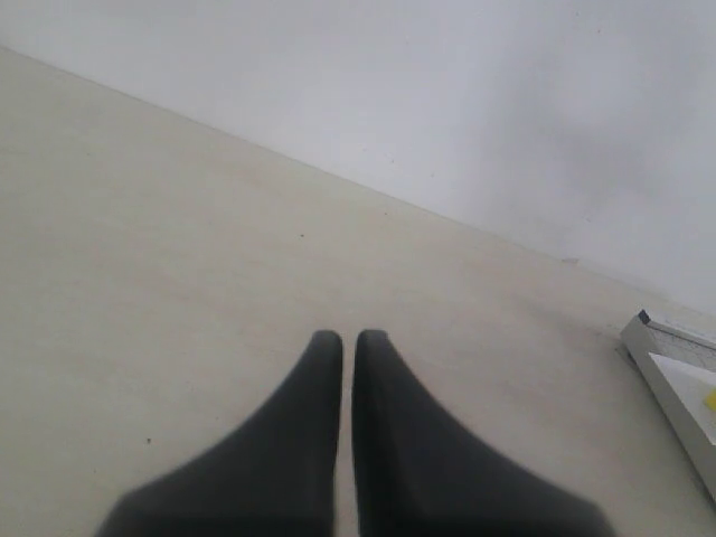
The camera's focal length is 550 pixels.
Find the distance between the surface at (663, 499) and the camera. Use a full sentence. The surface at (663, 499) sits 430 millimeters from the camera.
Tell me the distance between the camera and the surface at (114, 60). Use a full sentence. From where the picture was taken, the surface at (114, 60) is about 645 millimeters away.
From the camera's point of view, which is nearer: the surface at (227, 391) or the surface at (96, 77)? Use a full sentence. In the comparison between the surface at (227, 391) and the surface at (96, 77), the closer to the camera is the surface at (227, 391).
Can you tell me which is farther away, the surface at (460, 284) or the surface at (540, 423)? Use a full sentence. Comparing the surface at (540, 423) and the surface at (460, 284), the more distant object is the surface at (460, 284).
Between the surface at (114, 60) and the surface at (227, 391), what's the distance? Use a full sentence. Measured point to point, the surface at (114, 60) and the surface at (227, 391) are 462 millimeters apart.
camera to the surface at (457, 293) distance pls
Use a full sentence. Relative to the camera, the surface at (457, 293) sits at a depth of 572 millimeters.
